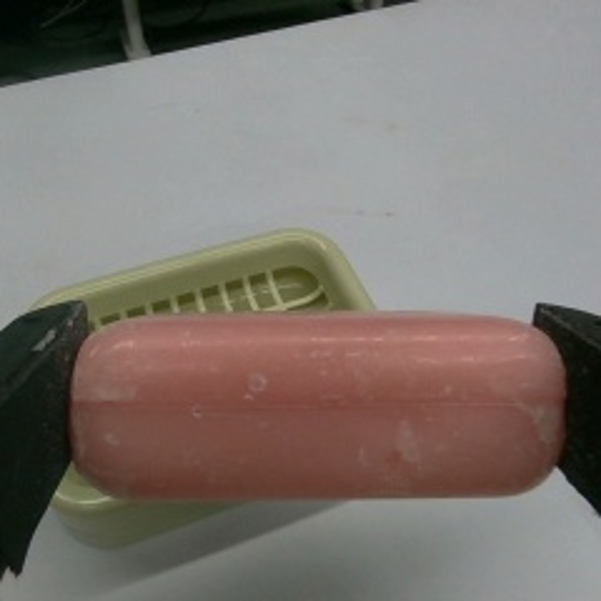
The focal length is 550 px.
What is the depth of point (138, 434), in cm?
7.9
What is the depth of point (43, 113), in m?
0.309
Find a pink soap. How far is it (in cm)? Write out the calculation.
Location: (254, 406)
Edges: (73, 405), (562, 405)
Size in the image = 562 - 73 = 489 px
Actual size ≈ 7.2 cm
Distance from the camera = focal length · actual size / size in the image = 550 · 7.2 / 489 = 8.1 cm
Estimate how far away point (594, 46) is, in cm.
35.4
